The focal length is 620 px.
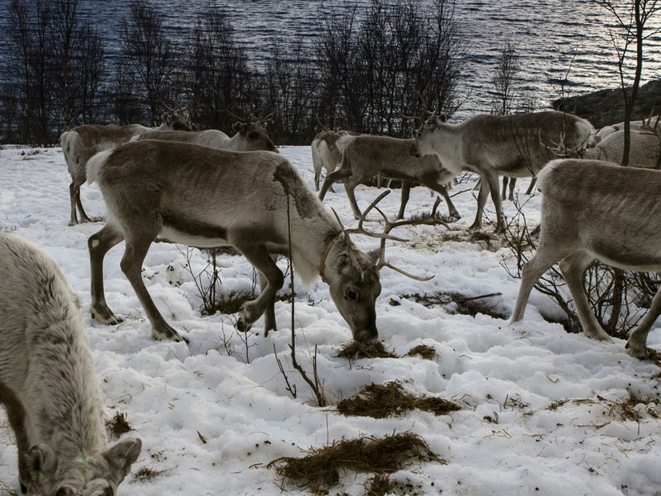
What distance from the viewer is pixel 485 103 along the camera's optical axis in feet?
94.4

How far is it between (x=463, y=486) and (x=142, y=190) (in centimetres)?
337

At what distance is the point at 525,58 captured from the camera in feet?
127

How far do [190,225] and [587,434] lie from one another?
3.25 meters

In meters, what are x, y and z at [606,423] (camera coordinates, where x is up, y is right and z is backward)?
(-0.97, 1.52, -3.33)

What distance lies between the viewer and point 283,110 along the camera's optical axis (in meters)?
28.4

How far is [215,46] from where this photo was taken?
106 ft

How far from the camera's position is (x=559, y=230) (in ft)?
15.5

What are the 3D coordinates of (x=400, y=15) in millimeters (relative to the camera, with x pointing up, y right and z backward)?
(8908, 2679, -23583)

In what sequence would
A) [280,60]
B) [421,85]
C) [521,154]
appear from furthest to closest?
[280,60]
[421,85]
[521,154]

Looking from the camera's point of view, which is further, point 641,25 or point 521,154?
point 521,154

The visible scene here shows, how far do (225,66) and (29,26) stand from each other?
499 inches

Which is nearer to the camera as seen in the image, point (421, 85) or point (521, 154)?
point (521, 154)

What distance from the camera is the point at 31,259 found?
9.88ft

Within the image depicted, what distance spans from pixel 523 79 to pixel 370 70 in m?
13.9

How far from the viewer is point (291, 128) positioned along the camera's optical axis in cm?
2886

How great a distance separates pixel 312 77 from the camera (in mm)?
29926

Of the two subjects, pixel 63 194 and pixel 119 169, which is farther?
pixel 63 194

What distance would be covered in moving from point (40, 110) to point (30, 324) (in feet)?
99.6

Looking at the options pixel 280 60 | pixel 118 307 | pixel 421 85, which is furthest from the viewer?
pixel 280 60

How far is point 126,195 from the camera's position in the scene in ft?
16.3

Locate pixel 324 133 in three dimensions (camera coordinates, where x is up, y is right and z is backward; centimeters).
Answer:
(232, -11, -1254)

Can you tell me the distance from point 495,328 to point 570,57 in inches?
1535
